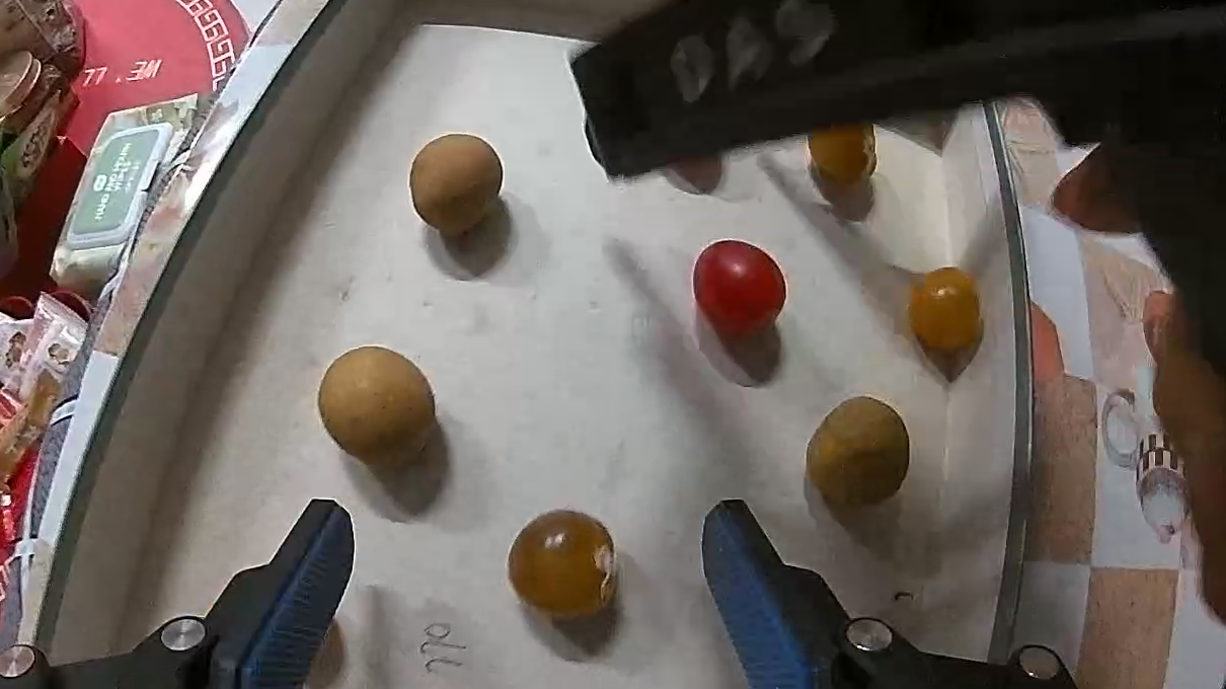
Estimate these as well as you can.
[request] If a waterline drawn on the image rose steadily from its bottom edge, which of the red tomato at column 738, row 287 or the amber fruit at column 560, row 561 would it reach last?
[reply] the red tomato
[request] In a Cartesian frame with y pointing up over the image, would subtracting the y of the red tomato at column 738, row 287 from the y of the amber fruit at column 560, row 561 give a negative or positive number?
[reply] negative
